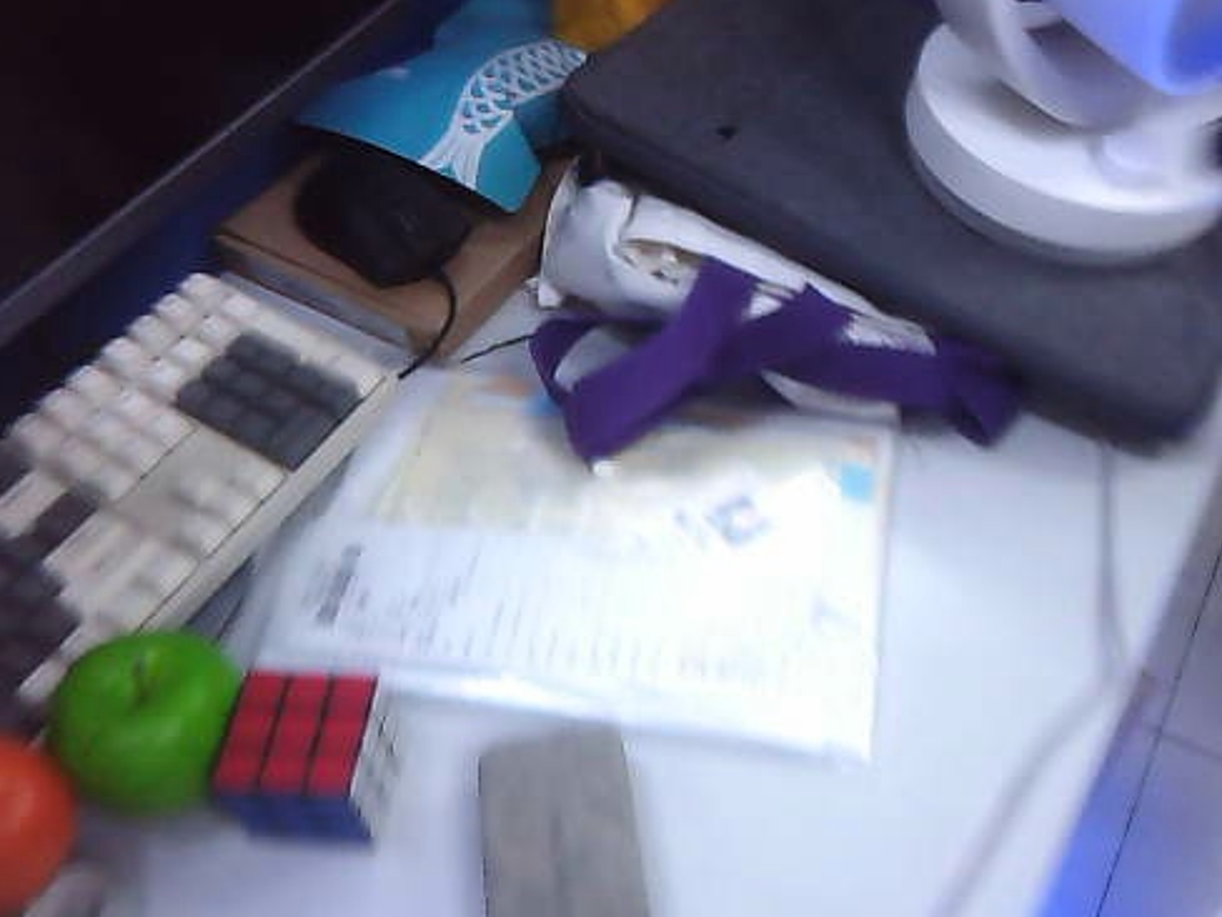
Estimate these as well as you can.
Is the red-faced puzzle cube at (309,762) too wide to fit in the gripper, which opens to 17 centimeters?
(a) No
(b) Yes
a
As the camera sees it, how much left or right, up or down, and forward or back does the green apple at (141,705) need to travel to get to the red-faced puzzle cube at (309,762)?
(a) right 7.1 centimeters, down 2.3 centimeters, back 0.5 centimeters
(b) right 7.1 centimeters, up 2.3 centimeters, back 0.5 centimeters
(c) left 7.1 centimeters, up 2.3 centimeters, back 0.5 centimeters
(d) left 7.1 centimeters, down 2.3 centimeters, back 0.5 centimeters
a
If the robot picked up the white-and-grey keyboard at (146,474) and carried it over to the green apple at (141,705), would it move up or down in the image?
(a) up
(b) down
b
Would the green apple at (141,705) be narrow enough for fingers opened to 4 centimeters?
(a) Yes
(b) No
b
